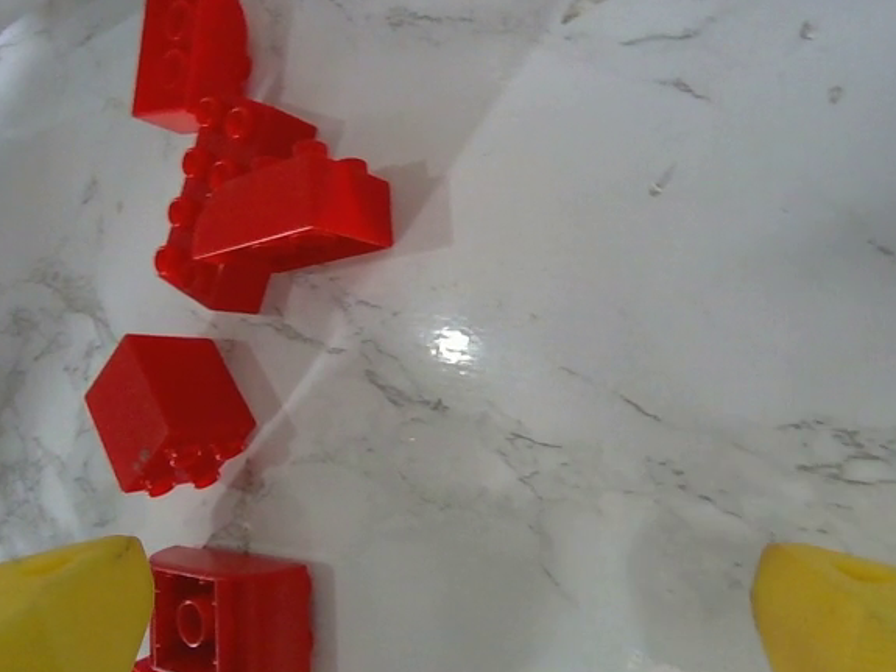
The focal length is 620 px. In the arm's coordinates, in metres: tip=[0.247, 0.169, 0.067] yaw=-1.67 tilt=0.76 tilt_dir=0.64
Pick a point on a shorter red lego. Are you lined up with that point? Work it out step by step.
Shorter red lego: at (304, 209)
Going straight down, the gripper lands at: (584, 515)
Gap right in the picture ≈ -0.056 m
Gap up in the picture ≈ 0.072 m
Picture right, in the arm's axes = (cos(yaw), sin(yaw)) = (cos(-1.67), sin(-1.67)) = (-0.099, -0.995)
Picture up, in the arm's axes = (-sin(yaw), cos(yaw)) = (0.995, -0.099)
Move = gap right × picture right + gap up × picture up = -0.056 × (-0.099, -0.995) + 0.072 × (0.995, -0.099) = (0.077, 0.049) m
Target = tip + move = (0.247, 0.169) + (0.077, 0.049) = (0.324, 0.218) m
Distance to move = √(0.077² + 0.049²) = 0.091 m
Lined up (within 0.02 m)? 0.091 ≥ 0.02, so no
